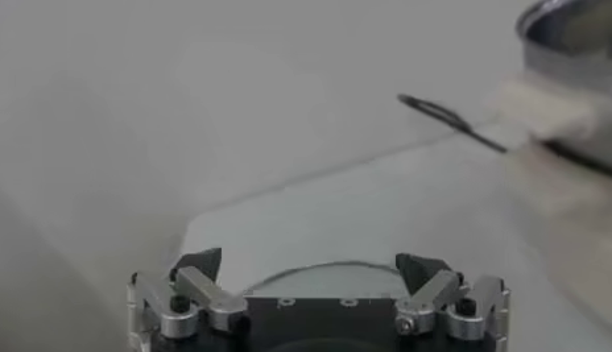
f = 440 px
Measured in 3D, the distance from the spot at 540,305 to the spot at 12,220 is 70.2 centimetres.
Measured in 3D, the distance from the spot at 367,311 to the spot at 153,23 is 50.2 centimetres.
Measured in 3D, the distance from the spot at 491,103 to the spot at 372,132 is 34.4 centimetres.
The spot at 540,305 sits 38.9 centimetres from the camera.
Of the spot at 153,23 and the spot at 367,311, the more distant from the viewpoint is the spot at 153,23.
